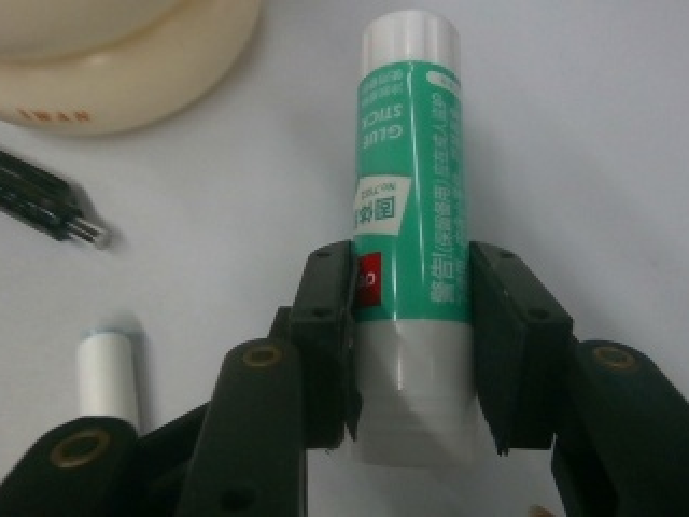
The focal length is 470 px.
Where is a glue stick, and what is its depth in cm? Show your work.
Pixel: (412, 332)
Edges: (353, 238), (465, 239)
Apparent span = √((465 − 353)² + (239 − 238)²) = 112 px
Real span ≈ 2.0 cm
Depth = focal length × real span / apparent span = 470 × 2.0 / 112 = 8.4 cm
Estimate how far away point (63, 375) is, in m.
0.12
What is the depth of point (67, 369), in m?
0.12
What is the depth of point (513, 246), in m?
0.14
